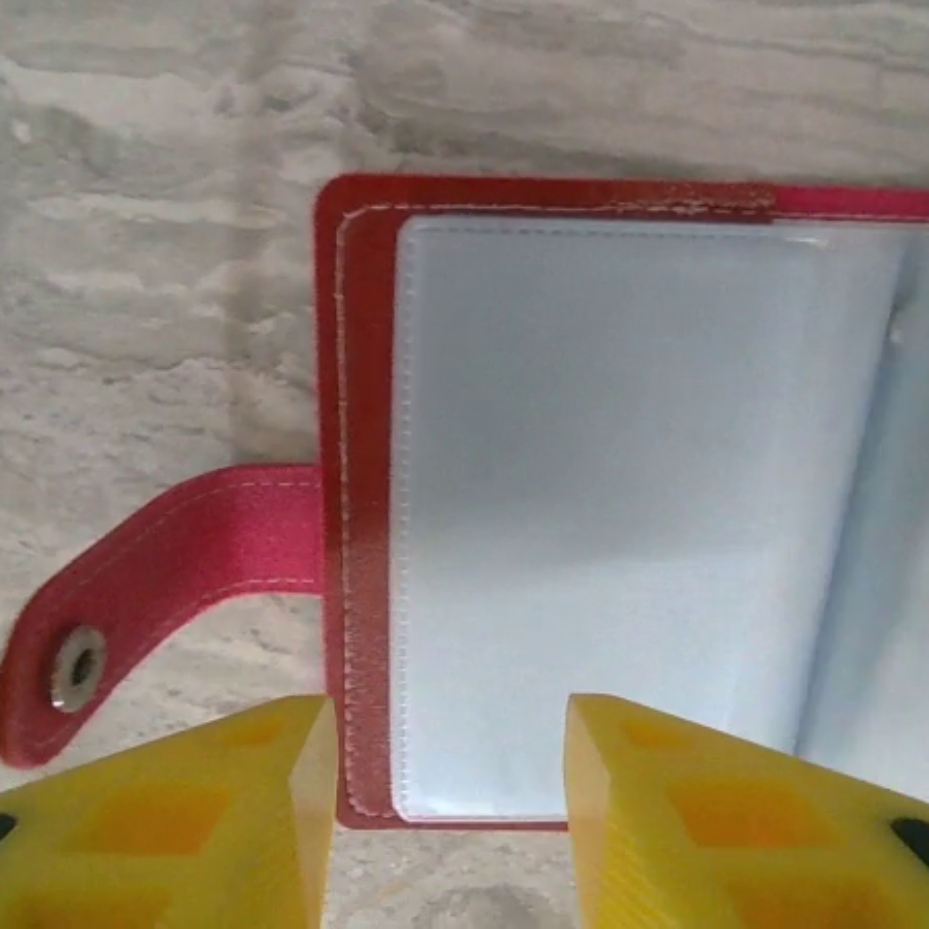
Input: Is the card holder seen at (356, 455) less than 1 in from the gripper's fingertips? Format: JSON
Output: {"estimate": false}
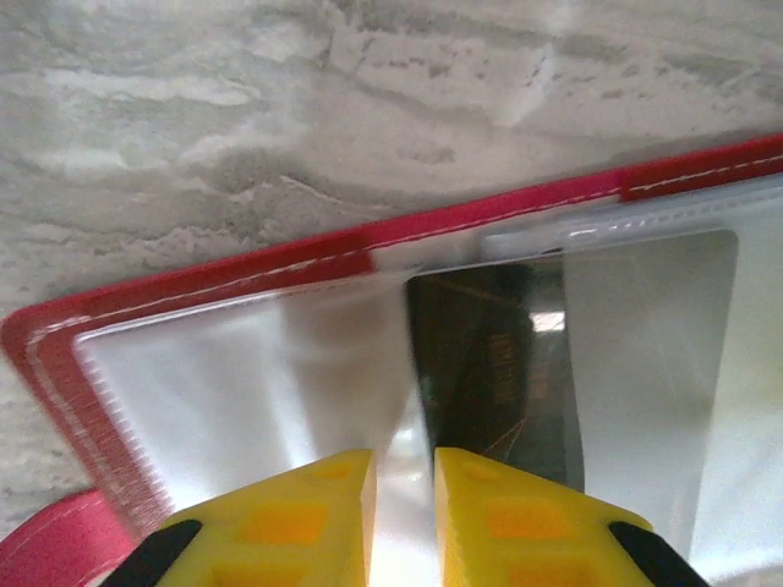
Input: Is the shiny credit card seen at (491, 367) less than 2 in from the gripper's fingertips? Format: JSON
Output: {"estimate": true}
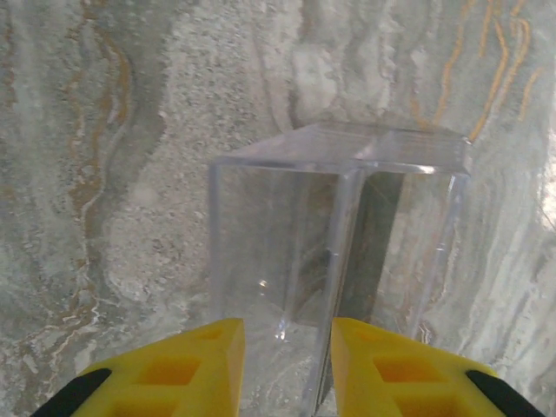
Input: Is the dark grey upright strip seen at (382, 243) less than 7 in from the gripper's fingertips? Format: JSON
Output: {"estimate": true}
